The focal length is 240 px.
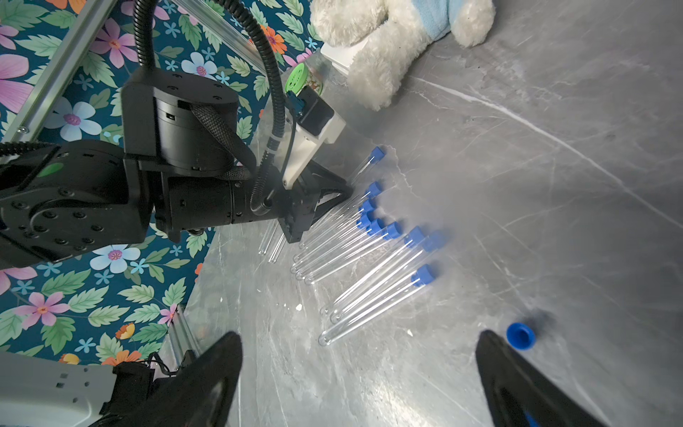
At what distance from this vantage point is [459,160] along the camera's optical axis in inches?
9.59

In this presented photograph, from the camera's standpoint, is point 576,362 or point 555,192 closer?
point 576,362

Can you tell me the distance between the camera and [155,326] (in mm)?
668

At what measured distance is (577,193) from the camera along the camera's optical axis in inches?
6.78

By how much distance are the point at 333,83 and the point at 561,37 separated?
36.8 cm

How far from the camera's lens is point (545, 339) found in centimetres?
15.8

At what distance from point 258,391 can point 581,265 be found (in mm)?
393

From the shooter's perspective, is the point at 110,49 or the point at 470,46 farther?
the point at 110,49

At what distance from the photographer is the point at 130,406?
365mm

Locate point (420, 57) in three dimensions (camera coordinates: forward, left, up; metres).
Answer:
(0.335, -0.095, 0.196)

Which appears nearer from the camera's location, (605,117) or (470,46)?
(605,117)

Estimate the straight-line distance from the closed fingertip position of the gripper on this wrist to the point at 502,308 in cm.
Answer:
14.1

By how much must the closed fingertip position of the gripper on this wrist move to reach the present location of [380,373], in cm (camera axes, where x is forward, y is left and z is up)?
(13.1, -2.6, -9.5)

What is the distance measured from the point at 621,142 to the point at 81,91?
912mm

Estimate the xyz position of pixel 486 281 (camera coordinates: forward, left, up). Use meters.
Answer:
(0.193, -0.107, -0.055)

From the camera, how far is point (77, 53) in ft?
1.696

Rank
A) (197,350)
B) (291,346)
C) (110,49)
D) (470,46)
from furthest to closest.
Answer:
(110,49)
(197,350)
(291,346)
(470,46)

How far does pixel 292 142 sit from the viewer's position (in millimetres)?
224

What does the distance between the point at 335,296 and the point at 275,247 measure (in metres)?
0.185

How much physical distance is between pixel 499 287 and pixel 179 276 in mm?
807

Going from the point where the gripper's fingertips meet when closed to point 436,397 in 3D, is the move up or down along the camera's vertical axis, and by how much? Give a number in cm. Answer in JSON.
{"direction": "down", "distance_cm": 8.9}

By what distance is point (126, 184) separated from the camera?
0.586 feet

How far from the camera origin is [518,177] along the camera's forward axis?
0.202 metres

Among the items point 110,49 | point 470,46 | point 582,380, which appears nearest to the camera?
point 582,380

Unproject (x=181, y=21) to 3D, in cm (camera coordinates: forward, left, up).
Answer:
(63.6, 45.9, 46.4)

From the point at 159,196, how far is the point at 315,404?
251mm

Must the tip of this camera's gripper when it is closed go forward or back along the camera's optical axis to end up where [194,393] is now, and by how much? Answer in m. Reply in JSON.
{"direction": "back", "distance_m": 0.026}
